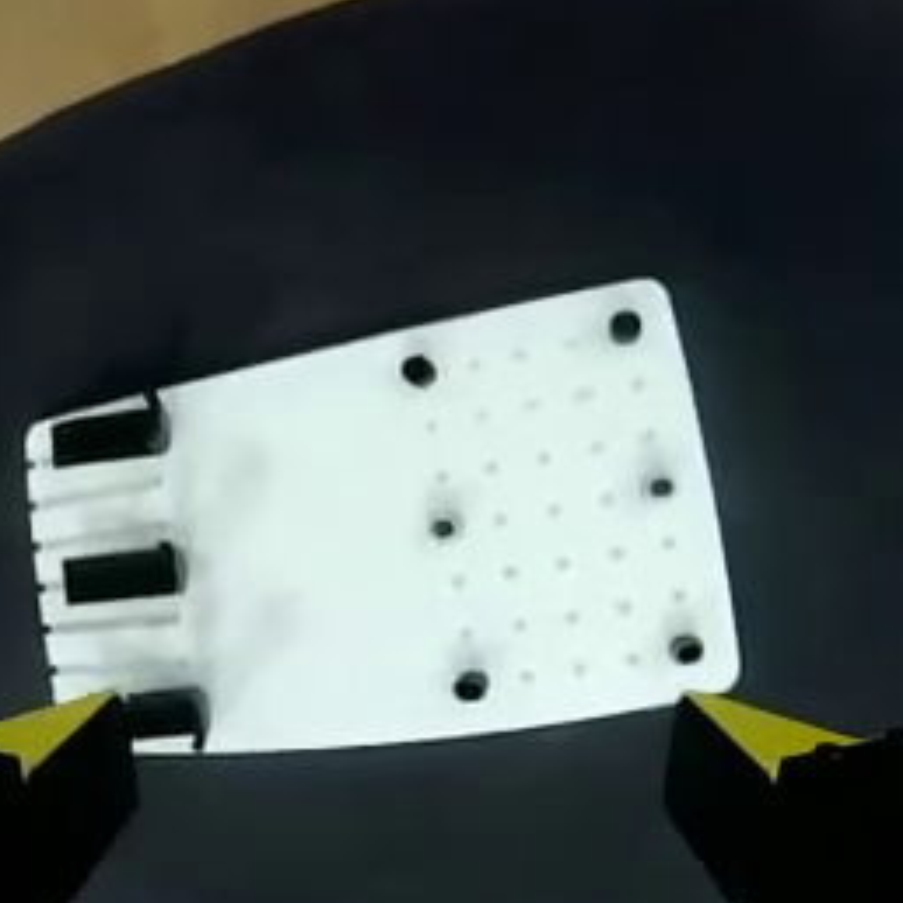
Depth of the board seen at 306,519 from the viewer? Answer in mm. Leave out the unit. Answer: 292
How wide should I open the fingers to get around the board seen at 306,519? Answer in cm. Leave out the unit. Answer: 15.9
